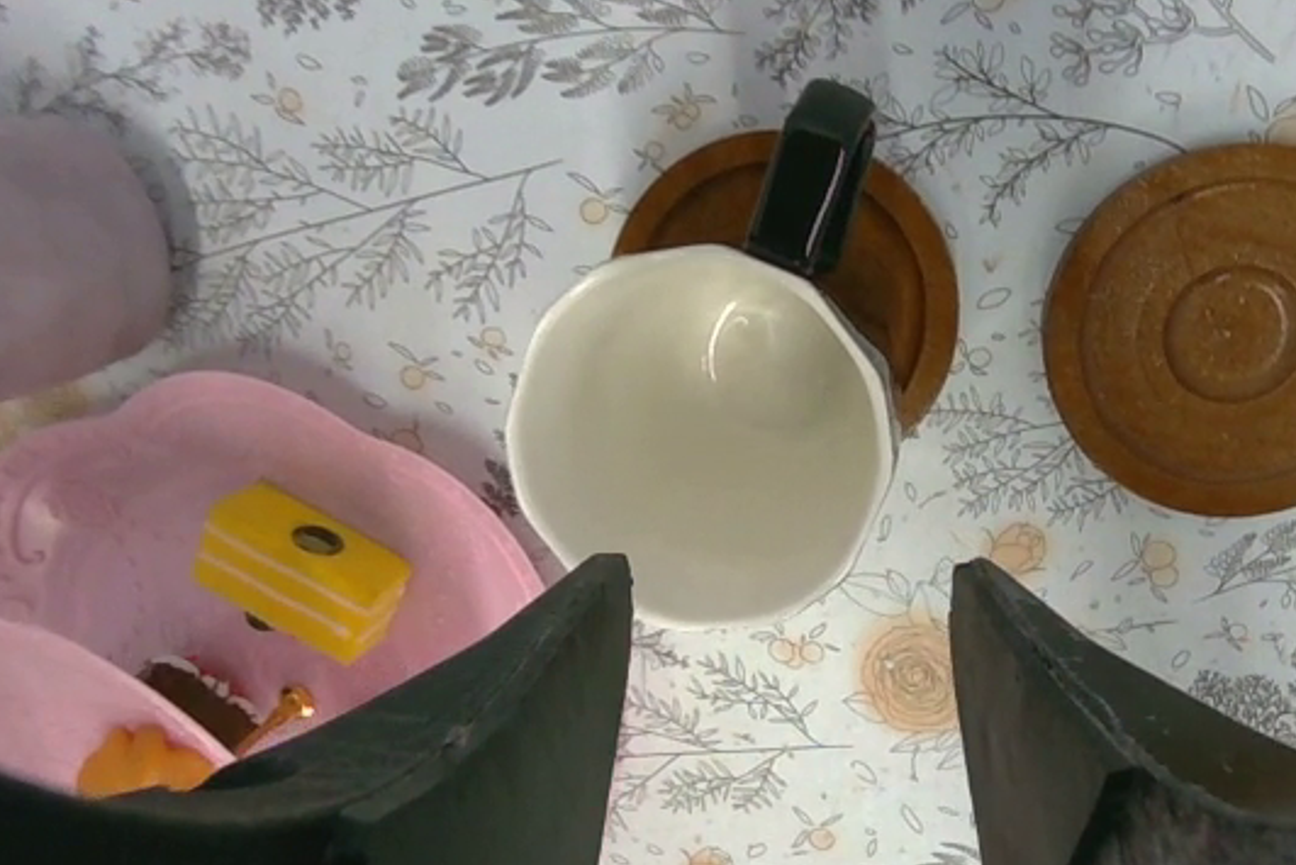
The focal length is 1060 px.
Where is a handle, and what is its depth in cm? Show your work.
Position in the image: (817, 174)
Opposite edges: (786, 267), (845, 87)
Span in pixels = √((845 − 786)² + (267 − 87)²) = 189 px
Physical span ≈ 4.0 cm
Depth = focal length × physical span / span in pixels = 1060 × 4.0 / 189 = 22.4 cm
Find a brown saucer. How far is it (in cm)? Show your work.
Position in the image: (1246, 296)
Opposite edges: (1242, 147), (1242, 515)
Span in pixels = 515 − 147 = 368 px
Physical span ≈ 10.7 cm
Depth = focal length × physical span / span in pixels = 1060 × 10.7 / 368 = 30.8 cm
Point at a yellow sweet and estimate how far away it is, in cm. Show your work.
Position in the image: (286, 559)
Opposite edges: (208, 524), (387, 618)
Span in pixels = √((387 − 208)² + (618 − 524)²) = 202 px
Physical span ≈ 6.7 cm
Depth = focal length × physical span / span in pixels = 1060 × 6.7 / 202 = 35.2 cm
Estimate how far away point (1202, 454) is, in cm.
31.5
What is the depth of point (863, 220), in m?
0.312
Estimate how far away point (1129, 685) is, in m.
0.096
